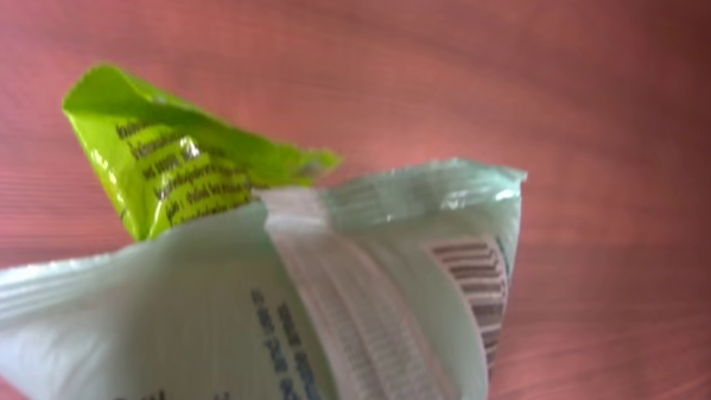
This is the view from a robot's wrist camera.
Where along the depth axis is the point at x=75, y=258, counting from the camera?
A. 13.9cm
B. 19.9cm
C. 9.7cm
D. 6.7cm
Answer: B
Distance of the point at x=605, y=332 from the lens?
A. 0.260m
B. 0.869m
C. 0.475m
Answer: C
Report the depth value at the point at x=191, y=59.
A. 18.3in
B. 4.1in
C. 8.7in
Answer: C
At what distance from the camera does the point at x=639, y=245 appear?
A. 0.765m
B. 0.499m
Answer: B
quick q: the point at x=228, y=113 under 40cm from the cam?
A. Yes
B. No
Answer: A
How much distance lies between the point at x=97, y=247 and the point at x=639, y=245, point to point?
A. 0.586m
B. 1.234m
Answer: A
